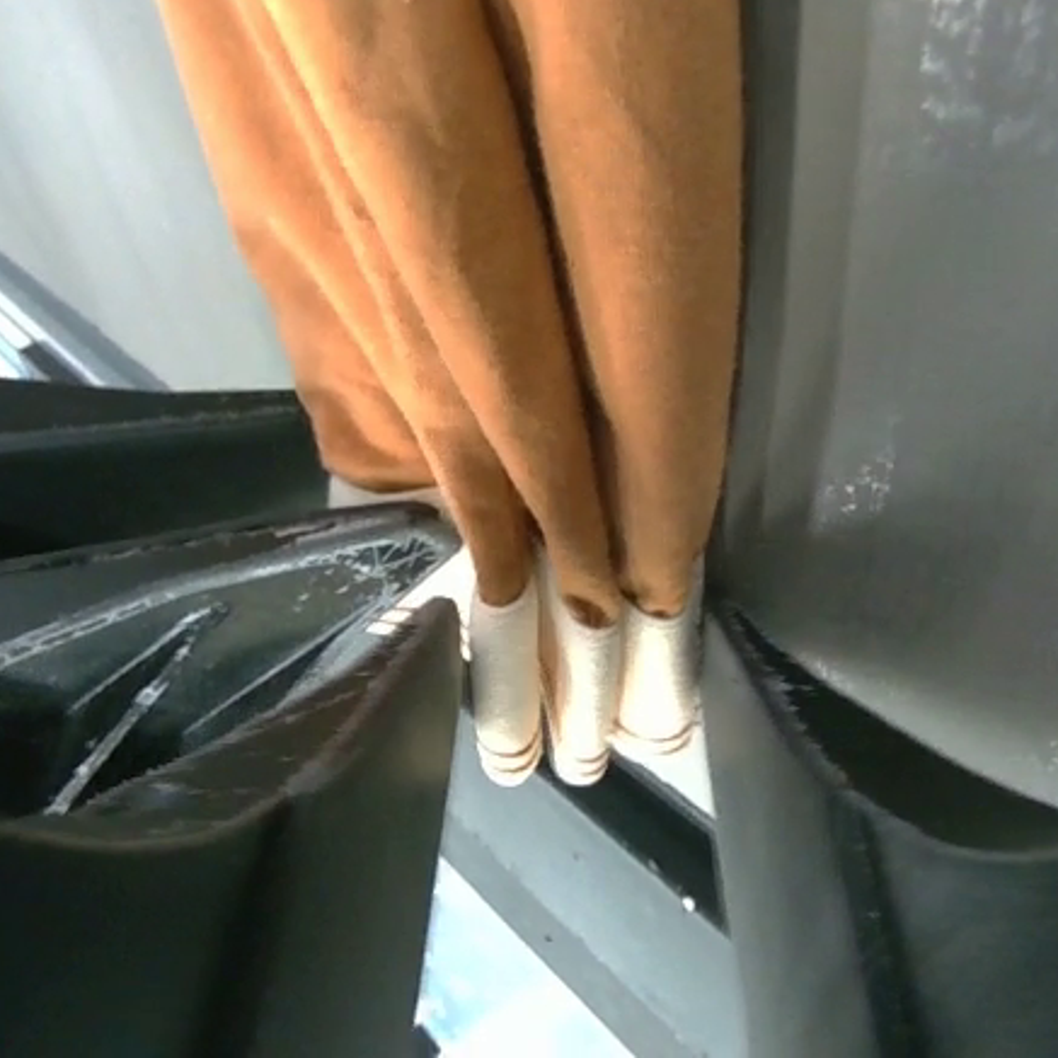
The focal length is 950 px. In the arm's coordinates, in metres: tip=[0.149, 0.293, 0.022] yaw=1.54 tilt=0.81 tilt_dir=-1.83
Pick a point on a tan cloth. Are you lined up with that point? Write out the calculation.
Tan cloth: at (468, 100)
Going straight down, the gripper lands at: (581, 613)
Offset right in the image: about -0.005 m
Offset up in the image: about 0.080 m
Image right, in the arm's axes = (cos(yaw), sin(yaw)) = (cos(1.54), sin(1.54)) = (0.031, 1.000)
Image up, in the arm's axes = (-sin(yaw), cos(yaw)) = (-1.000, 0.031)
Move = offset right * image right + offset up * image up = -0.005 * (0.031, 1.000) + 0.080 * (-1.000, 0.031) = (-0.080, -0.003) m
New position = tip + move = (0.149, 0.293) + (-0.080, -0.003) = (0.069, 0.290) m
Distance to move = sqrt((-0.080)^2 + (-0.003)^2) = 0.080 m
Lined up (within 0.02 m)? 0.080 >= 0.02, so no
